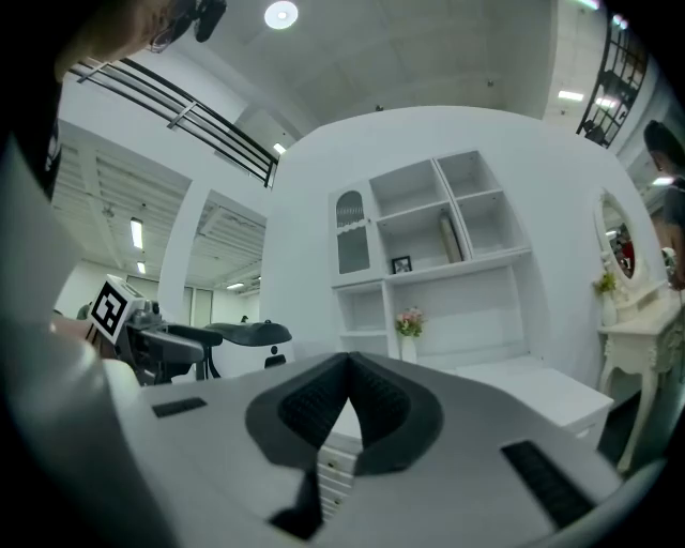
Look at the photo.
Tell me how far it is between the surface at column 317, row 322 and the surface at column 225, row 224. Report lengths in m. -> approx. 2.284 m
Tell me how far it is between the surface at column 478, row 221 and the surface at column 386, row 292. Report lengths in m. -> approx. 0.721 m
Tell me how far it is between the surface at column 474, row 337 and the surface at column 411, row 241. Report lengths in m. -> approx. 0.664 m
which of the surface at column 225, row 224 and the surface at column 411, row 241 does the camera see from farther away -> the surface at column 225, row 224
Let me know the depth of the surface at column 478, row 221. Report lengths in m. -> approx. 0.784 m
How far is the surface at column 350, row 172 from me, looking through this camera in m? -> approx. 1.360 m
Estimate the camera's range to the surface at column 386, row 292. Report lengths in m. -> approx. 0.752 m
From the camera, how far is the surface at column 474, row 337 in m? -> approx. 0.695 m
